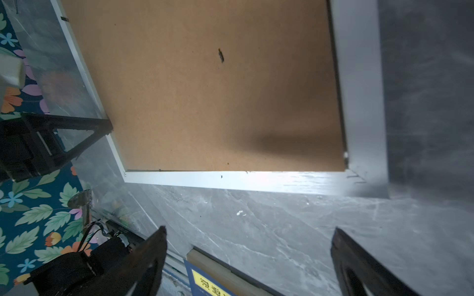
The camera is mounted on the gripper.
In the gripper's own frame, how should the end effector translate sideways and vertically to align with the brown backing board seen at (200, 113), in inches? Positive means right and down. (-1.7, -1.6)
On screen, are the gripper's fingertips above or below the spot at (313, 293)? above
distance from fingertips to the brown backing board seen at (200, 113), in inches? 4.3
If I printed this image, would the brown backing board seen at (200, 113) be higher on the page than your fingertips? yes
